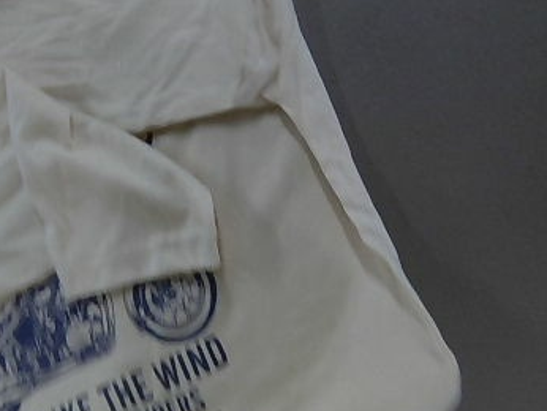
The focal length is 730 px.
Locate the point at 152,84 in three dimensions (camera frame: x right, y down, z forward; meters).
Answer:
(-0.067, -0.066, 0.402)

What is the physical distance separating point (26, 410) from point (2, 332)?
0.149 feet

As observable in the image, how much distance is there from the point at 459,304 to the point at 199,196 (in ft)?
0.472

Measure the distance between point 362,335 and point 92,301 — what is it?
148mm

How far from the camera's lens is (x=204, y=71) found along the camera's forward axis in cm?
39.6

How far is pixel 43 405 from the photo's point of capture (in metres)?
0.397

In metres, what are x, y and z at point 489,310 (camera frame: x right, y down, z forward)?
(0.106, 0.052, 0.363)

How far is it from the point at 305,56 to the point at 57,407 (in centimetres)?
23.3

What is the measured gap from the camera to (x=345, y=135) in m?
0.382

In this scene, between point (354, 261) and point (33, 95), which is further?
point (33, 95)

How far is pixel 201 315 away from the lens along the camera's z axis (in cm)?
38.7

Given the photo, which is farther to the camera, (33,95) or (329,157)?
(33,95)

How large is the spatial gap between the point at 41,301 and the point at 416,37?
0.812 feet

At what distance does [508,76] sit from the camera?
36.9 centimetres

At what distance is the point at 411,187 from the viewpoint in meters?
0.375

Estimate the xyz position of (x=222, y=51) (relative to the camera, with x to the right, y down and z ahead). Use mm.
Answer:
(-28, -83, 395)

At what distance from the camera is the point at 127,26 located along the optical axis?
0.407m

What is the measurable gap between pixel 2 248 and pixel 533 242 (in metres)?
0.286

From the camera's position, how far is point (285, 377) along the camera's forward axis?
0.374 m

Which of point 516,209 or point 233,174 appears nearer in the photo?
point 516,209

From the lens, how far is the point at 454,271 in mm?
368
